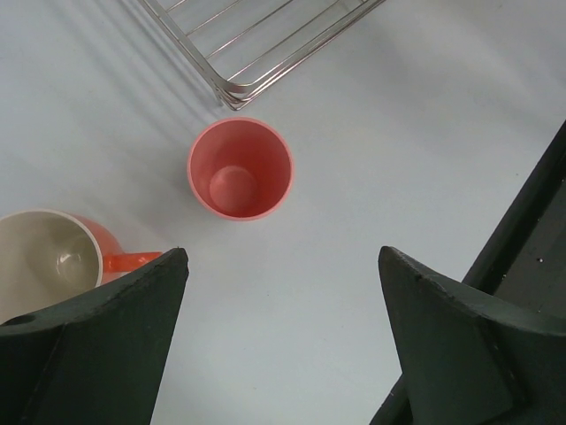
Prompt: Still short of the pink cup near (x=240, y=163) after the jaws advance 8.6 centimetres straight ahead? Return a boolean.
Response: True

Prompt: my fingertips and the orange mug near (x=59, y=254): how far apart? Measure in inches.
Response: 10.4

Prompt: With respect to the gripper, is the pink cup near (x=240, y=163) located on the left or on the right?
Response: left

